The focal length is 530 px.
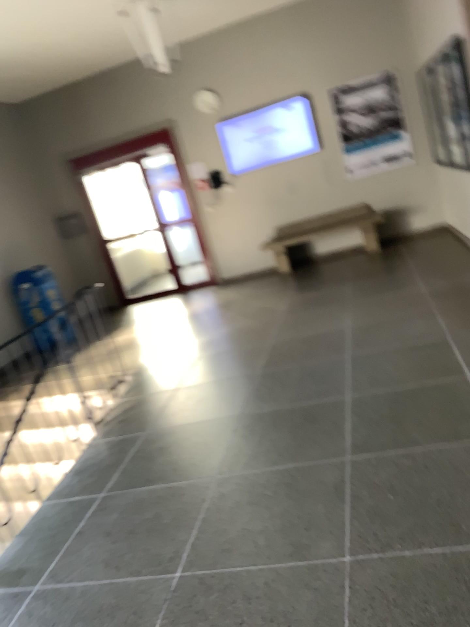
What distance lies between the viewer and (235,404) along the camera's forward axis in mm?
3576

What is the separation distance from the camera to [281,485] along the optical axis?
2496 millimetres

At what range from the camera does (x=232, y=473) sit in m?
2.73

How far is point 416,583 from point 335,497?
1.88 ft

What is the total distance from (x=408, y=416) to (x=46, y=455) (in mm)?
3242

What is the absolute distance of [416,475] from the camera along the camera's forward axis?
2.28 meters

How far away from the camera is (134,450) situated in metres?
3.36

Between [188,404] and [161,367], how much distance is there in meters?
1.02

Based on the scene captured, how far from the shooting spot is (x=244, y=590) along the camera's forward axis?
6.37ft

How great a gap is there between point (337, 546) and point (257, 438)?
1.05 m

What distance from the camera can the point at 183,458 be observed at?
306cm

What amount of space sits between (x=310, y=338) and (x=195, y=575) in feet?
8.33

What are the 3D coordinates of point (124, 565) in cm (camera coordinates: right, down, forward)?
(-48, 110, 228)

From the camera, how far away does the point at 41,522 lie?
2.83 m

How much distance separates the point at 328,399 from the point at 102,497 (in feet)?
4.65

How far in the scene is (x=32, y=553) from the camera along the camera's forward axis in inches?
102

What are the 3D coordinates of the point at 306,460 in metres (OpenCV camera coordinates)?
(0.35, 0.74, 2.64)

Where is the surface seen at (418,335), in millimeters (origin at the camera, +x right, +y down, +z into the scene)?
(1301, 170, 3762)
